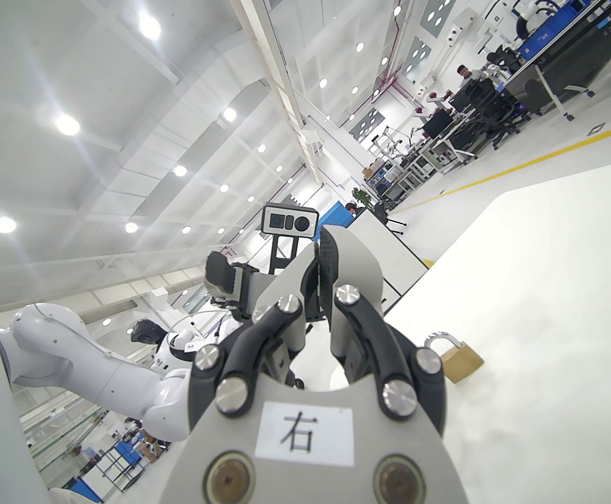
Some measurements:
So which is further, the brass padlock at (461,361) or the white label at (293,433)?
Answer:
brass padlock
